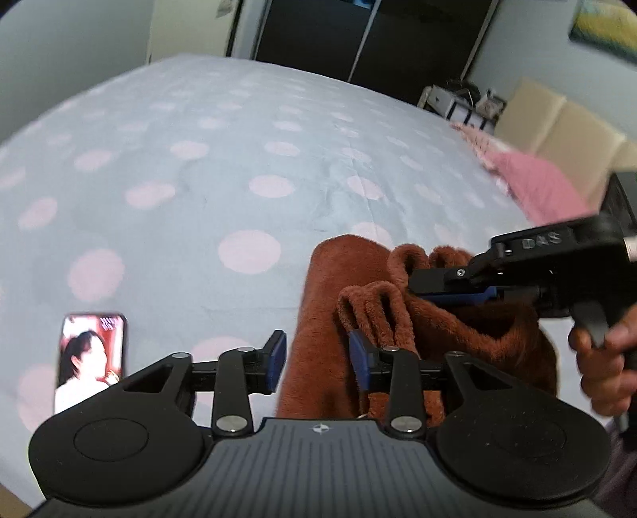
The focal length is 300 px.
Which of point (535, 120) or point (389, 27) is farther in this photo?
point (389, 27)

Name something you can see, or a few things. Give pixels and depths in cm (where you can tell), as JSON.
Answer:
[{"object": "phone", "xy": [92, 355], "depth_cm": 19.8}, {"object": "bed", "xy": [239, 159], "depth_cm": 48.3}, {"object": "pink pillow", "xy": [534, 187], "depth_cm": 80.8}, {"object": "rust fleece garment", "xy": [470, 319]}]

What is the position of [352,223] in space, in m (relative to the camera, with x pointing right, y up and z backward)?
(0.049, 0.065, -0.447)

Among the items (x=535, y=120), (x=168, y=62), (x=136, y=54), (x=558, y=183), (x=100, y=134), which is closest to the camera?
(x=100, y=134)

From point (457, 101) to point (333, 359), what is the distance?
191.2cm

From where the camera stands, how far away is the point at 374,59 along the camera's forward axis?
1.913 m

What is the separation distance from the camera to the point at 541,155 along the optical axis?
1126 millimetres

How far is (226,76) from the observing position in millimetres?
887

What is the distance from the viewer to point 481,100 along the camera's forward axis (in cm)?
160.8

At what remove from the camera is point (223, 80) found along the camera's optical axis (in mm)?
846

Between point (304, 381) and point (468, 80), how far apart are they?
2.759 meters

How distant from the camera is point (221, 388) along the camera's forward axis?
0.076 metres

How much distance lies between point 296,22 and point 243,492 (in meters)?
2.560

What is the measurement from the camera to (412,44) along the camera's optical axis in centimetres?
178.9

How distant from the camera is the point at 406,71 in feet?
6.419

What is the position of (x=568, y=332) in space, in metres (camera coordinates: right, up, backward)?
(0.515, -0.137, -0.445)

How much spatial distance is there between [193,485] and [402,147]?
0.886 meters

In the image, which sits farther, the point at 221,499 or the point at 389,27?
the point at 389,27
